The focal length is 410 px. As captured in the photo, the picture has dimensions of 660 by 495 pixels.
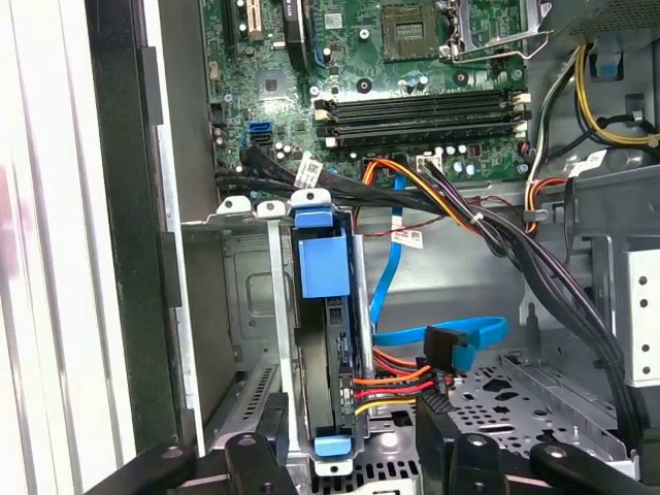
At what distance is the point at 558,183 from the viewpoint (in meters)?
0.288

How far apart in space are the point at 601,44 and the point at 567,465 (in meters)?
0.334

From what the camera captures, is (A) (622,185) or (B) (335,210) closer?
(B) (335,210)

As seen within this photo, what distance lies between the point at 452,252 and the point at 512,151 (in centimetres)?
9.2

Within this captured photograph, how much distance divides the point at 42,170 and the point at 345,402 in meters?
0.324

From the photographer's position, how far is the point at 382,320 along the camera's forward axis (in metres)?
0.344

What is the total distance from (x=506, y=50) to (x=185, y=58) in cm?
23.5

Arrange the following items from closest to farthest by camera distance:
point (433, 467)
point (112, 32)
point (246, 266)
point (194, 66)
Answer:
point (433, 467) → point (112, 32) → point (194, 66) → point (246, 266)

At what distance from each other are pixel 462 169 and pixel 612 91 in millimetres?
140

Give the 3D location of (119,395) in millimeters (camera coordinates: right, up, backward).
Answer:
(-180, -124, -350)

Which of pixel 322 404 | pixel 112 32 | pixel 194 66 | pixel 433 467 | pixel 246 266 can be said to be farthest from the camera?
pixel 246 266

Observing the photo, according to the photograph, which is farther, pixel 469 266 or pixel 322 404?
pixel 469 266

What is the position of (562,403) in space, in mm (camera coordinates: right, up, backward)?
(140, -90, -240)

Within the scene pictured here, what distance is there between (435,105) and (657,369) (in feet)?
0.719

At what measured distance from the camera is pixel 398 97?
31.5cm

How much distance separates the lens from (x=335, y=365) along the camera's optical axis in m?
0.189

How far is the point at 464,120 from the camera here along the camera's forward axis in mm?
308

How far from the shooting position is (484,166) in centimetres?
31.9

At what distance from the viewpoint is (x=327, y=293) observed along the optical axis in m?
0.183

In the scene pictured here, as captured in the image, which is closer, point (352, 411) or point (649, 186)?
point (352, 411)

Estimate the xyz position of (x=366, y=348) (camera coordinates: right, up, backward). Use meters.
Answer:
(0.019, -0.045, -0.194)

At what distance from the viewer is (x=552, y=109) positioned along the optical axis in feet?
1.055

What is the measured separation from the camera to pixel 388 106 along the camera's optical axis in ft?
1.021
